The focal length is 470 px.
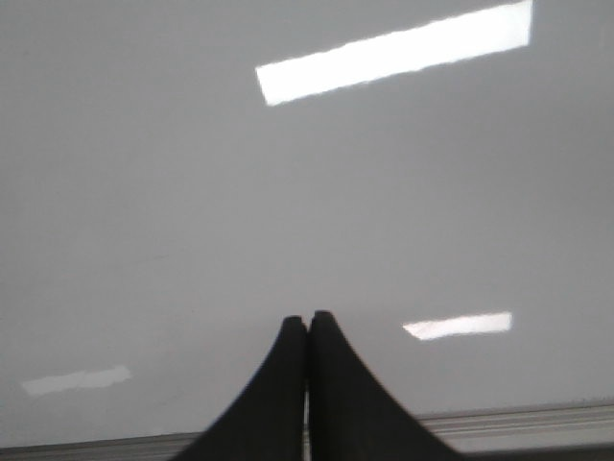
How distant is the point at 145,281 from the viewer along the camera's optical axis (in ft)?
0.832

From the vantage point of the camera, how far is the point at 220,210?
0.253 metres

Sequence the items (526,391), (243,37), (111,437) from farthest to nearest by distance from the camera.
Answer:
(243,37), (111,437), (526,391)

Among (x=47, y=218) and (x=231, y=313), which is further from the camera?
(x=47, y=218)

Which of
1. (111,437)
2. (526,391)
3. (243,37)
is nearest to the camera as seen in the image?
(526,391)

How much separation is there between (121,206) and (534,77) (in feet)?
0.753

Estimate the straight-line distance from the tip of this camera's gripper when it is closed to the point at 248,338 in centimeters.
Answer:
12.9

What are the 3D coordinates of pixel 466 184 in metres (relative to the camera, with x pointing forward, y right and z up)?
(0.235, 0.078, 0.018)

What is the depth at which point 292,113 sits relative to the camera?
10.06 inches

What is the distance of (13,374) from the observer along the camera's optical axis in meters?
0.255

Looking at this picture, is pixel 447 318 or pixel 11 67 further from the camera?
pixel 11 67

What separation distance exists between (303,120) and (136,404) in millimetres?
171

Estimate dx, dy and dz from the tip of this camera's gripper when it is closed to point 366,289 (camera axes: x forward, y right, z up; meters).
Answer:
(0.117, 0.027, -0.003)

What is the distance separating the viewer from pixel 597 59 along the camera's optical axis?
236 mm

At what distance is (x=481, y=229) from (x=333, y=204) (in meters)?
0.074

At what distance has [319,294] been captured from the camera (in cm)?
23.7

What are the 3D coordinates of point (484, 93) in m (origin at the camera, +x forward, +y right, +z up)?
(0.242, 0.088, 0.065)

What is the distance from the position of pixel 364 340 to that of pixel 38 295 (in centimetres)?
18.1

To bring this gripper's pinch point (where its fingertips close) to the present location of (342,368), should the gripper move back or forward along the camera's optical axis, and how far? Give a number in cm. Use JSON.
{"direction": "back", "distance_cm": 3.0}

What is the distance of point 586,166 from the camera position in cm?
22.9

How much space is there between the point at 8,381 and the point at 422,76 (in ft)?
0.902

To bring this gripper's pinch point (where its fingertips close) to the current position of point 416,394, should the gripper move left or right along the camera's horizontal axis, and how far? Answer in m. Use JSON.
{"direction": "right", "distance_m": 0.049}

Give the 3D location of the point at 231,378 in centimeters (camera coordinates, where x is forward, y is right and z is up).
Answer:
(23.7, -4.0, -7.9)

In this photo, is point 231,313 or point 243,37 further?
point 243,37

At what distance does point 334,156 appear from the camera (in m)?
0.248

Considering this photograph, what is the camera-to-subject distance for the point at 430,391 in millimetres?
221

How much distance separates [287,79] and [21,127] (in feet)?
0.536
